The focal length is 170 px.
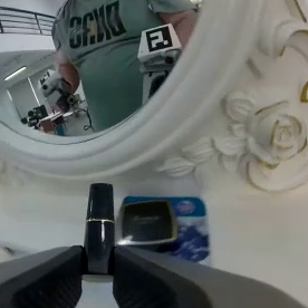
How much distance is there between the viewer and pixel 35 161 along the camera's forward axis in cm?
21.3

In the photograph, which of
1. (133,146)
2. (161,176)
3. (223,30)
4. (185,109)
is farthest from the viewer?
(161,176)

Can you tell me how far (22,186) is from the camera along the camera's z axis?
0.900 ft

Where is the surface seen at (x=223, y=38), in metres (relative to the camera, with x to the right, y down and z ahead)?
(0.062, -0.093, 0.129)

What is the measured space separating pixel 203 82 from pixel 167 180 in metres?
0.126

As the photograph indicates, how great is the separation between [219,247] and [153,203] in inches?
3.53

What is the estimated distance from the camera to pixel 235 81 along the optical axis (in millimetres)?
152

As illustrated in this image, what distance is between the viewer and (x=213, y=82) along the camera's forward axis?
0.149 meters

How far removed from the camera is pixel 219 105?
0.555 feet

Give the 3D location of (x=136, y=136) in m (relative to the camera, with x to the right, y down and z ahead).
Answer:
(-0.018, -0.019, 0.182)

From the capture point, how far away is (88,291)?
199 mm

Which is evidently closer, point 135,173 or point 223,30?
point 223,30

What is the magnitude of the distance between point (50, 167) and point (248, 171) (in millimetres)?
262

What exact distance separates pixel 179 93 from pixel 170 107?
16 millimetres

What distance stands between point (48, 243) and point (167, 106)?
233 millimetres

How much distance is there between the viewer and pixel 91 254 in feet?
0.292

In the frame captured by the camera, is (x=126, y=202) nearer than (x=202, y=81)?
No

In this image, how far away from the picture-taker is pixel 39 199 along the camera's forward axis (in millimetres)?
264

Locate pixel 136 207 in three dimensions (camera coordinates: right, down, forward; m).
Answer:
(-0.019, 0.065, 0.202)

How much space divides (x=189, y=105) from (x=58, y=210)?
0.247m

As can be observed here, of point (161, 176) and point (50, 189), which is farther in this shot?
point (50, 189)

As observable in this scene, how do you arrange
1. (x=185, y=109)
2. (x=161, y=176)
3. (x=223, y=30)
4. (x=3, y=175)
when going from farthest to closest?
(x=3, y=175) → (x=161, y=176) → (x=185, y=109) → (x=223, y=30)

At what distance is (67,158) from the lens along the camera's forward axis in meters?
0.207
